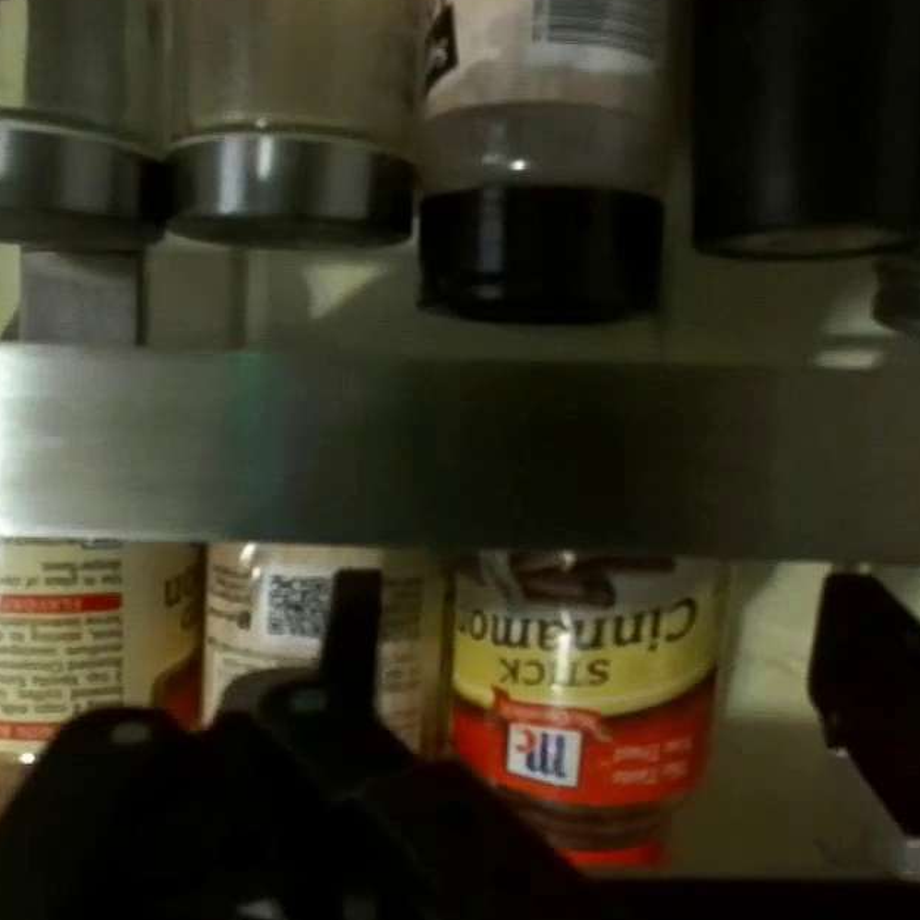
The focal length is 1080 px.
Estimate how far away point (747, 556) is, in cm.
13.4
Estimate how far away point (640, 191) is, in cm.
17.5
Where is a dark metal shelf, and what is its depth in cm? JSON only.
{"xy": [478, 444], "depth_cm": 13.4}
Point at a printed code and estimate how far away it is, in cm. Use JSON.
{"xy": [403, 625], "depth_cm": 17.5}
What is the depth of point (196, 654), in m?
0.190
